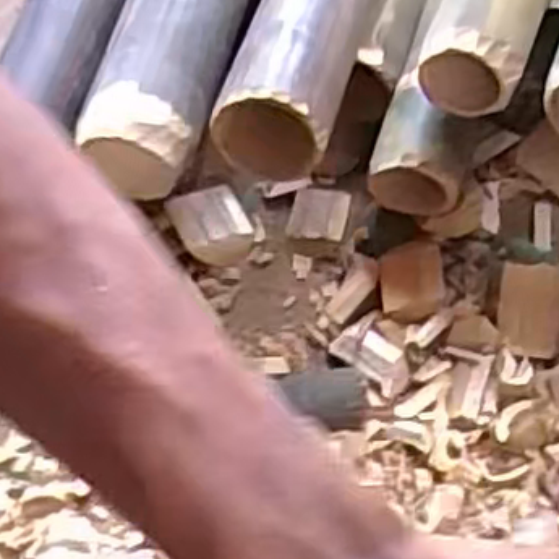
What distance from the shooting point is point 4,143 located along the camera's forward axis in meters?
0.28

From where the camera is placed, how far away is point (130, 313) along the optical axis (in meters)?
0.28

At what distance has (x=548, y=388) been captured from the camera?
22.56 inches

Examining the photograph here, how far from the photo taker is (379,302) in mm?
608

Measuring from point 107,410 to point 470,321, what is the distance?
34.7 centimetres

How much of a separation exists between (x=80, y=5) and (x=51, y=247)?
444 mm

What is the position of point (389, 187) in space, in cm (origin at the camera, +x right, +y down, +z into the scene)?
(6.4, -5.4, 61.1)

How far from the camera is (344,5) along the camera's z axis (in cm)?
57.1

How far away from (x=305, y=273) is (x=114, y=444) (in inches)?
13.92

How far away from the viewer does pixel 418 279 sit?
0.60 metres

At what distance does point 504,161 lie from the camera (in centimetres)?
66.7

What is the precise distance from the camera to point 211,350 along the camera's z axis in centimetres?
29.4

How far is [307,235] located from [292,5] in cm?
13.8

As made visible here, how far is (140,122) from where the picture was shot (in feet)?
1.85

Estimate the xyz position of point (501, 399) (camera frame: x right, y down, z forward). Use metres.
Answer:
(0.119, 0.064, 0.568)

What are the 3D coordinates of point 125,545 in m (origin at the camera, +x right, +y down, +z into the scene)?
(-0.075, 0.131, 0.556)
